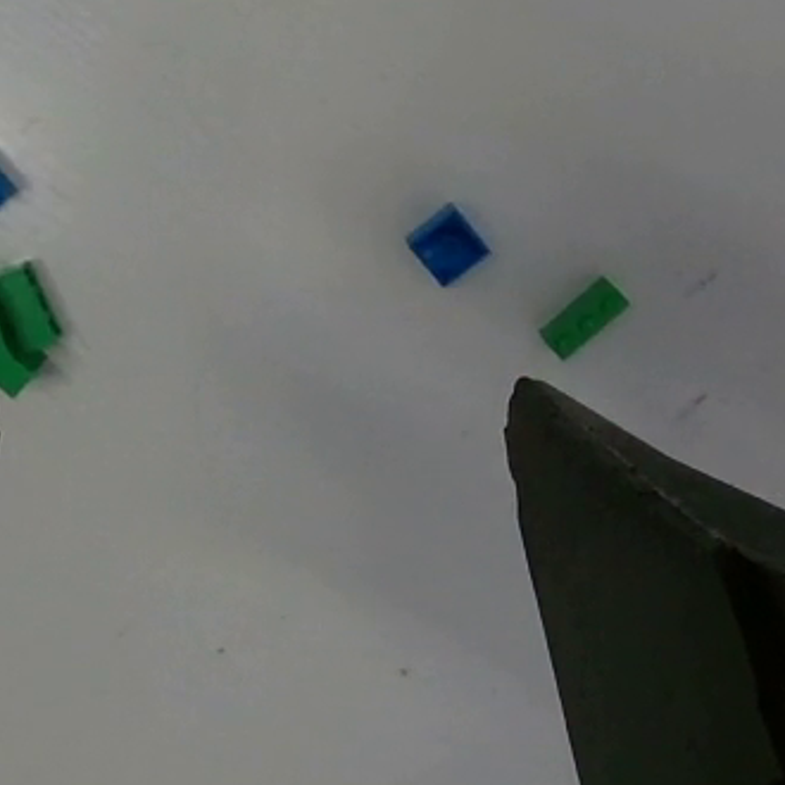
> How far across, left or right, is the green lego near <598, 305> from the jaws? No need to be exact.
9cm right
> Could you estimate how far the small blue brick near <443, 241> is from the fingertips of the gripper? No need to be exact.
12cm
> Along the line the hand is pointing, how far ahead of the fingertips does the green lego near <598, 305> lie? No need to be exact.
8cm
